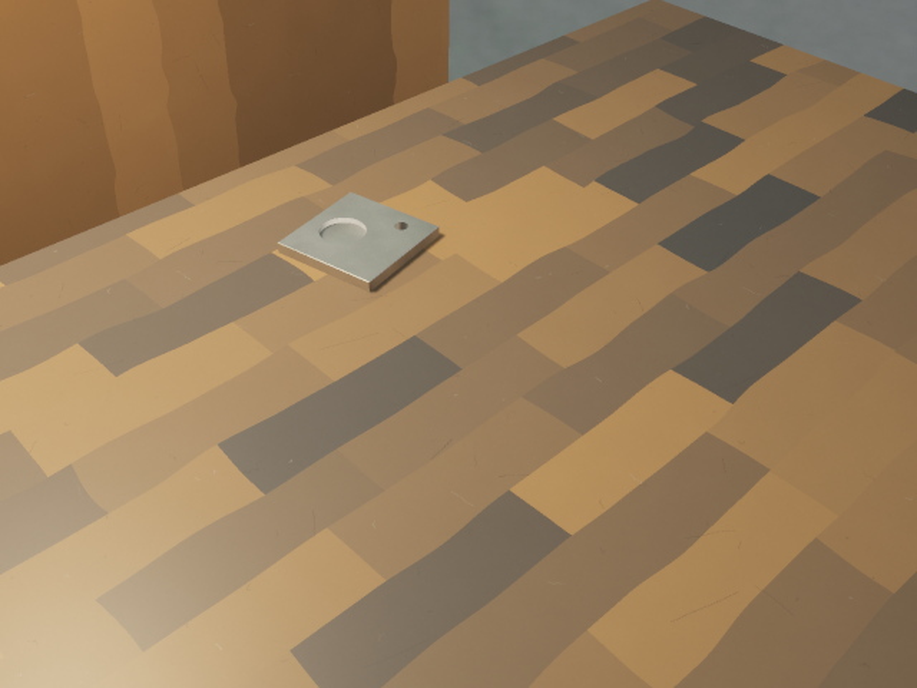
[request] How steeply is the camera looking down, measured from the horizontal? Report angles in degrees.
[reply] 40
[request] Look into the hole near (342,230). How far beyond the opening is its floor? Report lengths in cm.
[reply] 0.5
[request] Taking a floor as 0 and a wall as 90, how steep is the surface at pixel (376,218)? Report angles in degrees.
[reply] 0
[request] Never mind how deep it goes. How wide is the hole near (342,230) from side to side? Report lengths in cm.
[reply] 3.6
